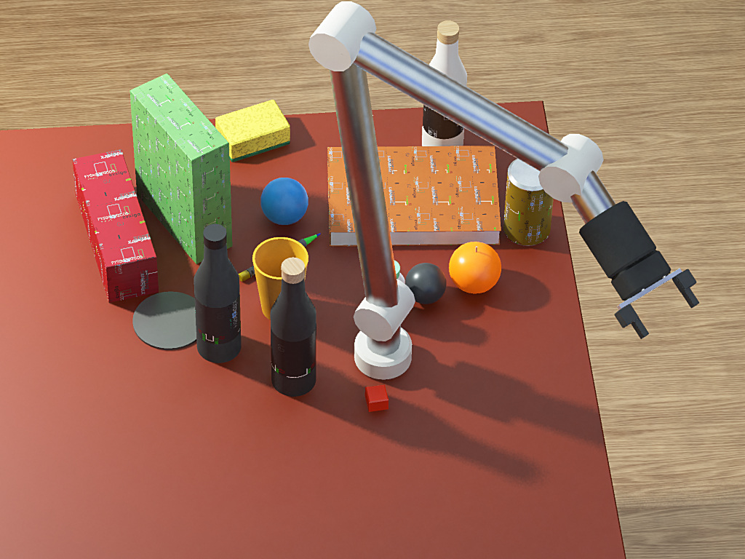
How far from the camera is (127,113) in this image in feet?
17.956

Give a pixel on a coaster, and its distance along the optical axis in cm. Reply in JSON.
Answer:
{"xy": [166, 321], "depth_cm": 395.6}

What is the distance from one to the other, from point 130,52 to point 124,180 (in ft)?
5.204

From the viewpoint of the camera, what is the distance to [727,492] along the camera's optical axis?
4.917m

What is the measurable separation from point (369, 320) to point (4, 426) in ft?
1.650

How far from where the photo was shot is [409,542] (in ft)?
12.227

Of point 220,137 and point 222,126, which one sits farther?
point 222,126

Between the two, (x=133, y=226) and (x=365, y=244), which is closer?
(x=365, y=244)

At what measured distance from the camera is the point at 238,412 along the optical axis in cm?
386.1

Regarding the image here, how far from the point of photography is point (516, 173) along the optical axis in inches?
156.88

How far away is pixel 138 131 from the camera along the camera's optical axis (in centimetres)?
399.4

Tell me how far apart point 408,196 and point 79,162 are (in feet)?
1.516

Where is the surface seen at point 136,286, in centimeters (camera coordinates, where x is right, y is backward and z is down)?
(-32.3, -397.1, 0.9)

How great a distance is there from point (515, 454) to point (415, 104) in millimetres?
1774

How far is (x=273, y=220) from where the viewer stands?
13.293 feet

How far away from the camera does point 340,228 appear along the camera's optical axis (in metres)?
4.037

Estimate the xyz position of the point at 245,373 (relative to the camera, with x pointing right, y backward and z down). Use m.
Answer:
(-0.171, -3.905, 0.126)

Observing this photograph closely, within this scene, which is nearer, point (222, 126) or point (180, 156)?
point (180, 156)

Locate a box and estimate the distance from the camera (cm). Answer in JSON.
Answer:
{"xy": [180, 164], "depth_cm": 391.2}
